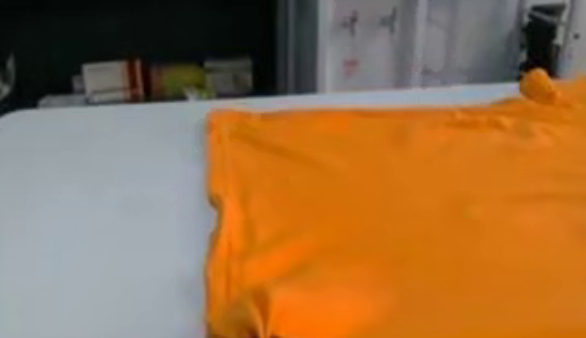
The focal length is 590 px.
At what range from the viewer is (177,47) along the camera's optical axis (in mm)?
1904

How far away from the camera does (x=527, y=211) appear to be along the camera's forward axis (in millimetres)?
431

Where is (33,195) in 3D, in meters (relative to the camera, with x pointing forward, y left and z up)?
(0.464, 0.212, -0.021)

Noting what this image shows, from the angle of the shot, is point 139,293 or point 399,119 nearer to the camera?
point 139,293

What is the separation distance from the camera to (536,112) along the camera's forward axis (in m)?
0.619

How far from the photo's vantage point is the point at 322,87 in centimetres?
167.3

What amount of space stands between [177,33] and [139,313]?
1.666m

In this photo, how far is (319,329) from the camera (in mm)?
298

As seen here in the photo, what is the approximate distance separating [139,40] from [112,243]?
1.590 m

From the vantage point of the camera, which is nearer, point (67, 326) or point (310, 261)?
point (67, 326)

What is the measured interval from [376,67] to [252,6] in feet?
1.518

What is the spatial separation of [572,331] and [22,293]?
306 mm

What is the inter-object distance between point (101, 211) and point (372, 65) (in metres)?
1.351

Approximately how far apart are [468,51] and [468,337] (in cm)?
193.8

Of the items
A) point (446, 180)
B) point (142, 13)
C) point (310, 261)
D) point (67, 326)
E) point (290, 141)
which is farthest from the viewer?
point (142, 13)

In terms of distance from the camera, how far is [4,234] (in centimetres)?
40.6

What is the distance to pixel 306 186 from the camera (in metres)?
0.461

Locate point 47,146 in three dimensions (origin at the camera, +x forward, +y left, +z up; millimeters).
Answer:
(558, 239, 22)

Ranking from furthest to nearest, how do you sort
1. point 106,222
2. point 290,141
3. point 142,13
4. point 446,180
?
point 142,13 > point 290,141 > point 446,180 > point 106,222

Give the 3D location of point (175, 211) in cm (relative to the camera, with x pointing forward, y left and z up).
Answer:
(43.8, 8.9, -3.2)

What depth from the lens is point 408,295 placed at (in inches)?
13.29

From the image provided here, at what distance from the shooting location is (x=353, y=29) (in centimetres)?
163.1

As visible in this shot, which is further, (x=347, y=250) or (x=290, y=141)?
(x=290, y=141)
